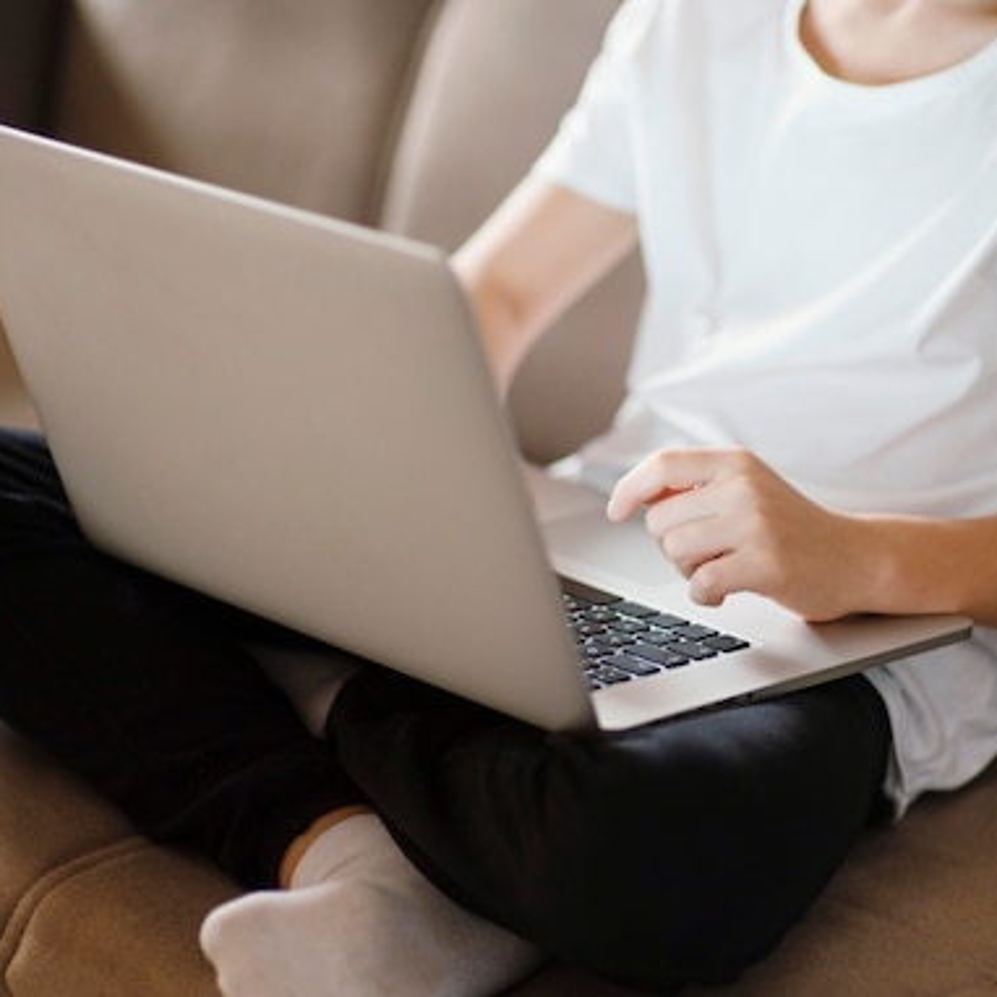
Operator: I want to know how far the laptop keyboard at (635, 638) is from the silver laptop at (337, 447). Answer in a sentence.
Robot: The distance from the laptop keyboard at (635, 638) to the silver laptop at (337, 447) is 0.20 metres.
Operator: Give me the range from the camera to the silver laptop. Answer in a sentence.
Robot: The scene depth at the silver laptop is 1.40 metres.
